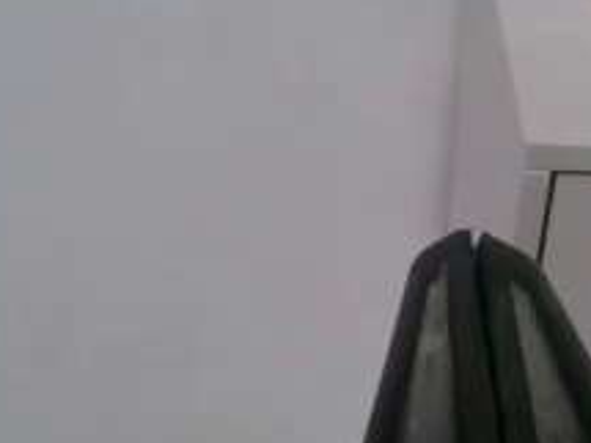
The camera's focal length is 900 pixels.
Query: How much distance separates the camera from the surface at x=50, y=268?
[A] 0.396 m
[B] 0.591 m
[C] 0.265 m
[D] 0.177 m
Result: B
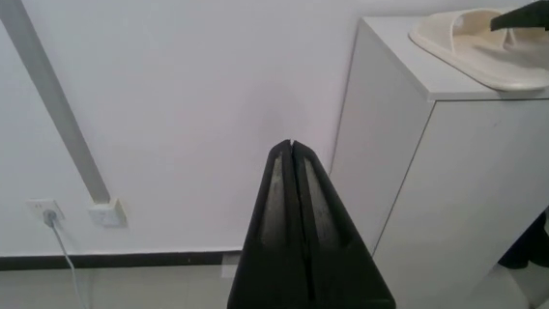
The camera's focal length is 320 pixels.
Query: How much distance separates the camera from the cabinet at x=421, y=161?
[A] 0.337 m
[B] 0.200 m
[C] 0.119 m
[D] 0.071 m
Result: A
